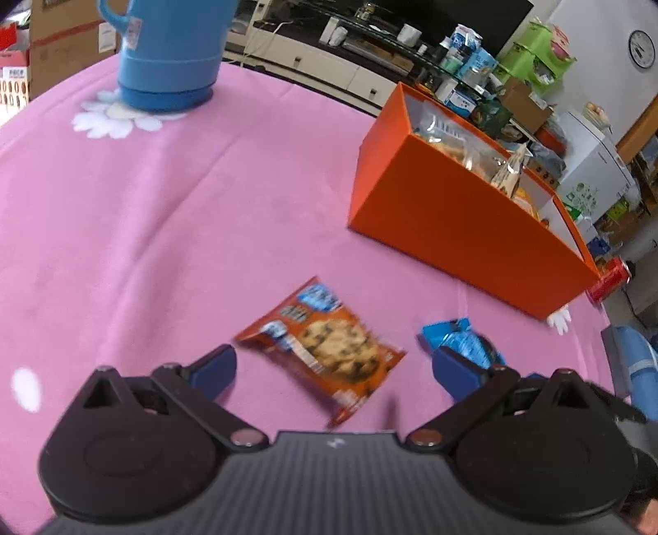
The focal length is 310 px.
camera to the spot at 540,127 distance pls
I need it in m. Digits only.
1.335
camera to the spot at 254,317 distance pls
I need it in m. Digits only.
0.193
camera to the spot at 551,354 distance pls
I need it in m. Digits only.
0.321
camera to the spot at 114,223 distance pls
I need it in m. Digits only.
0.181
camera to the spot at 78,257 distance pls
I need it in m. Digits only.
0.155
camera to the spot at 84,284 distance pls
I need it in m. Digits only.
0.149
